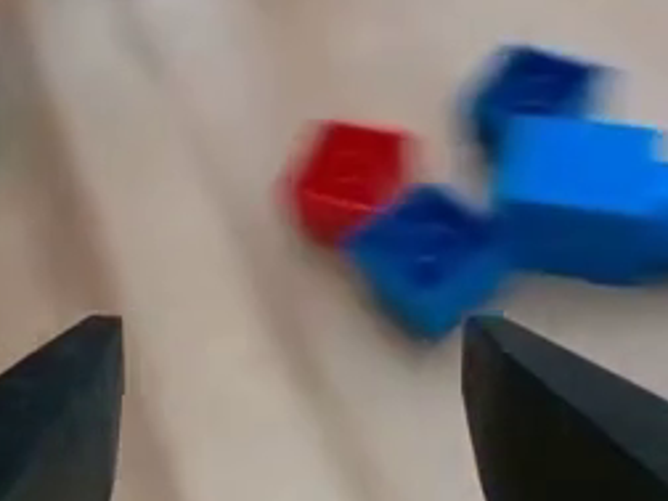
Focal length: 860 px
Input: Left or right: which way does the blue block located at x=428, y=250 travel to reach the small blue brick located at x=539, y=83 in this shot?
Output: right
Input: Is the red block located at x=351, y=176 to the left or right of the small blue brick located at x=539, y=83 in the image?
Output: left
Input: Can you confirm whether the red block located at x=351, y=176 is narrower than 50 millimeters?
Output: yes
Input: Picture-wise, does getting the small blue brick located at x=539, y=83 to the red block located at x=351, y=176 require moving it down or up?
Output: down
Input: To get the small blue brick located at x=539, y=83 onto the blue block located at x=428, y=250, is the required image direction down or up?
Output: down
